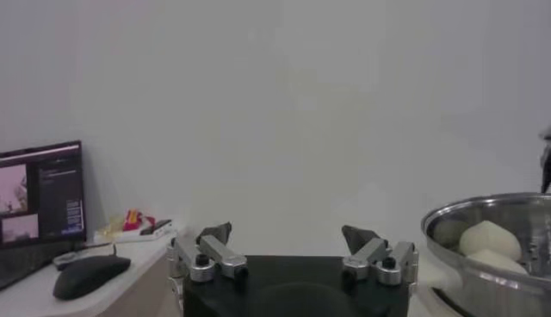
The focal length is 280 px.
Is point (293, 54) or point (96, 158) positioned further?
point (96, 158)

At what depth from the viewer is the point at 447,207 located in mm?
466

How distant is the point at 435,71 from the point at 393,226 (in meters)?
0.36

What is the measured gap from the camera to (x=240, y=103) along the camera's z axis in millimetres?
675

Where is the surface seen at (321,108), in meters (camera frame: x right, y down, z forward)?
(0.103, -0.119, 0.654)

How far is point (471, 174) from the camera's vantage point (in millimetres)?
629

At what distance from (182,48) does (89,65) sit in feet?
0.81

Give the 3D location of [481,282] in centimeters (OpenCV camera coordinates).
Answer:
(21.3, 12.7, 29.1)

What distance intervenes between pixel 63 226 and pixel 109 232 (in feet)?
0.52

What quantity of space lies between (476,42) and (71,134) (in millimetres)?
987

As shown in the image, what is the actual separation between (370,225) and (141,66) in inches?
26.62

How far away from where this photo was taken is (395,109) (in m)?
0.63

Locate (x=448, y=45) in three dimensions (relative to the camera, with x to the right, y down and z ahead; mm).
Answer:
(370, -245, 603)

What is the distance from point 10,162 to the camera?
28.92 inches

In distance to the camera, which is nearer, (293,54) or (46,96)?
(293,54)

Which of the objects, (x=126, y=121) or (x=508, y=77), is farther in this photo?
(x=126, y=121)

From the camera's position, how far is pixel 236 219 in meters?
0.71

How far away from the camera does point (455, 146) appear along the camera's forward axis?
626 millimetres

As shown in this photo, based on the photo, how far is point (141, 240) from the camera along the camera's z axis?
2.051 ft

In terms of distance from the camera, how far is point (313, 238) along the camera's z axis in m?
0.69

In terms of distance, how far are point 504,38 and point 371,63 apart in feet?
0.89
